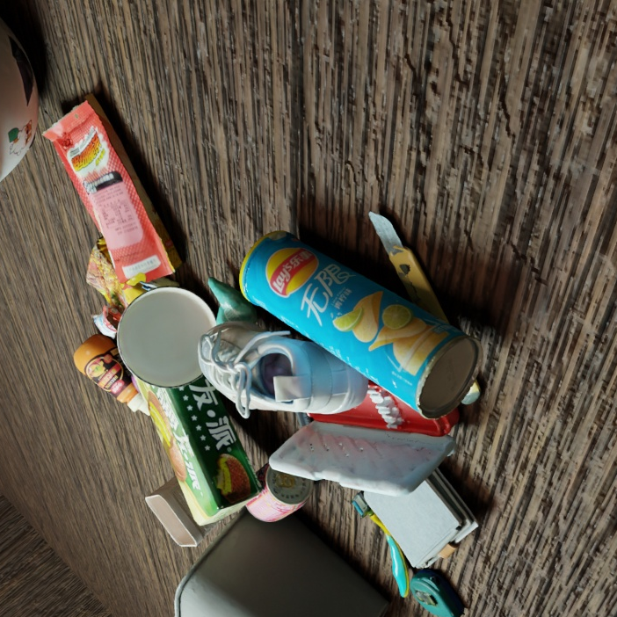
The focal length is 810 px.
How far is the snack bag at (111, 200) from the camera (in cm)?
90.3
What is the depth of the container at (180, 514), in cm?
117.2
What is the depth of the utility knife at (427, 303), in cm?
64.3
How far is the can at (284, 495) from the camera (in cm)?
99.2
